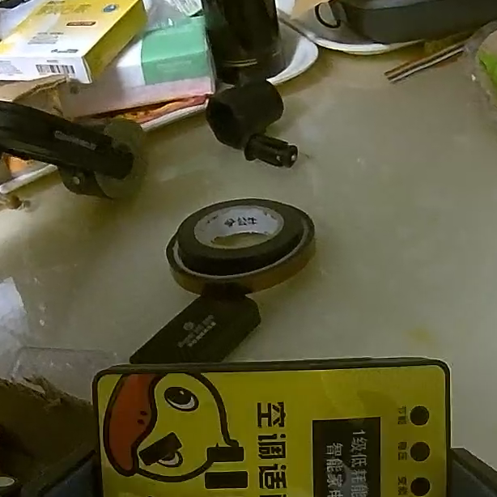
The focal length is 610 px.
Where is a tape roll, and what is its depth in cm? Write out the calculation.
Location: (237, 246)
Endpoints: (168, 246), (314, 246)
Apparent size = 314 - 168 = 146 px
Real size: about 8.6 cm
Distance from the camera = focal length * real size / apparent size = 610 * 8.6 / 146 = 35.9 cm
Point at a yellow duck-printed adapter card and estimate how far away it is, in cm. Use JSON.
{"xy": [295, 469], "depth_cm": 12.0}
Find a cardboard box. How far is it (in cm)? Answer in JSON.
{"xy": [71, 37], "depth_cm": 44.7}
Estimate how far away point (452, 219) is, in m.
0.37
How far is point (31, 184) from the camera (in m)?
0.48
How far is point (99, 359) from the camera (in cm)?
33.4
